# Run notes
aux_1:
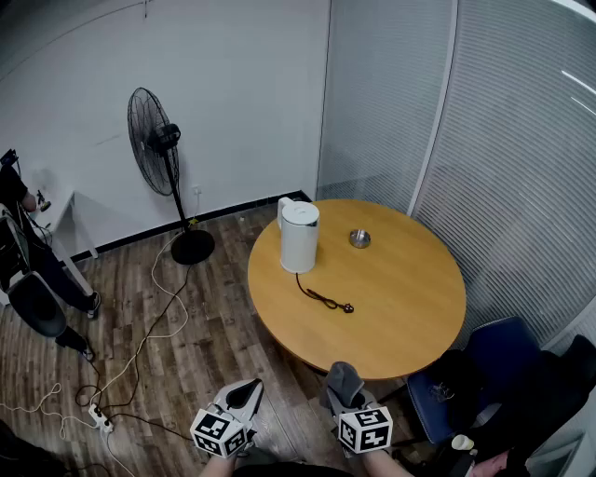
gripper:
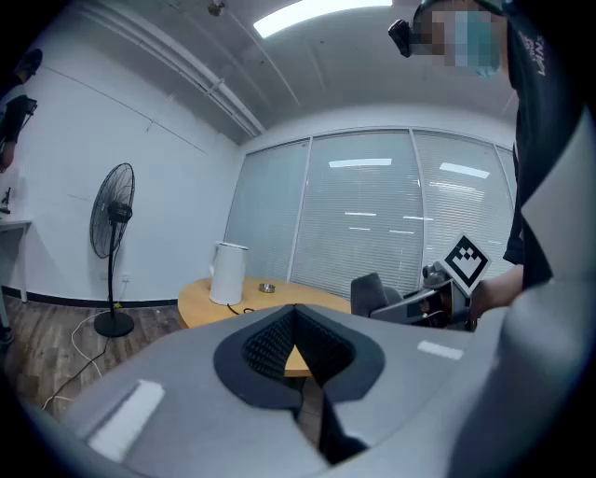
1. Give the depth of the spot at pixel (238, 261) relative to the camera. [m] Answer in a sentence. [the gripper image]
The camera is separated from the spot at pixel (238, 261) by 0.561 m.
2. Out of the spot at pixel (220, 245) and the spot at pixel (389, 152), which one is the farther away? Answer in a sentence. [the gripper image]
For the spot at pixel (220, 245) versus the spot at pixel (389, 152), the deeper object is the spot at pixel (389, 152).
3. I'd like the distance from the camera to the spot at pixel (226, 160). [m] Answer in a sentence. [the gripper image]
The spot at pixel (226, 160) is at a depth of 1.958 m.
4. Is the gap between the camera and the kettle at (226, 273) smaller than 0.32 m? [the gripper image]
no
